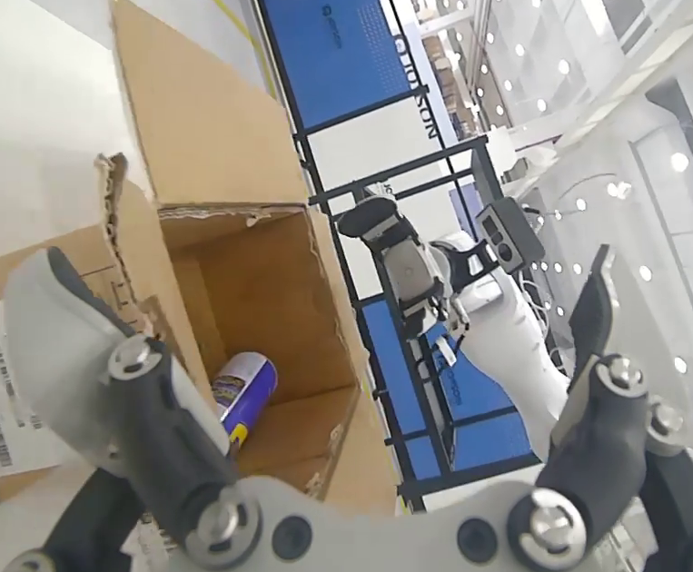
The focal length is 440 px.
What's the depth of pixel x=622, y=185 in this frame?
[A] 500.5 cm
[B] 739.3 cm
A
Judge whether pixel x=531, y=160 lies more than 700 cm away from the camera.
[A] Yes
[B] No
B
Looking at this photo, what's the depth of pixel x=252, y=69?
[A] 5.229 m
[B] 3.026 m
B
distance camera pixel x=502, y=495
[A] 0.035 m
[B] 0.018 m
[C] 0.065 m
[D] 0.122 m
C
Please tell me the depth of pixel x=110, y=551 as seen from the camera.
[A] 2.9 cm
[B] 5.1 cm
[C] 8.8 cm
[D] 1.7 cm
C
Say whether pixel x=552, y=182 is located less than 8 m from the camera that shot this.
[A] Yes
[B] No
A
